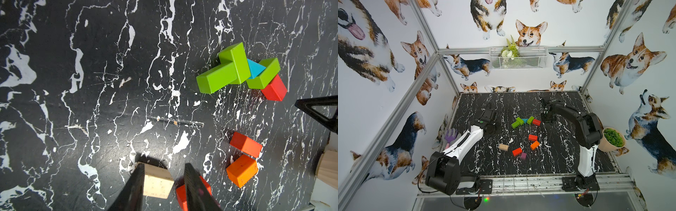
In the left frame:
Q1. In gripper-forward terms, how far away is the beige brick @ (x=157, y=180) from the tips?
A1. About 4.6 centimeters

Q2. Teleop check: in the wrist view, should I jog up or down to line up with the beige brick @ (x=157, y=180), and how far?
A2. Down 8.7 centimeters

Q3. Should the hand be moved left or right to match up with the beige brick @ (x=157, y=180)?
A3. Left

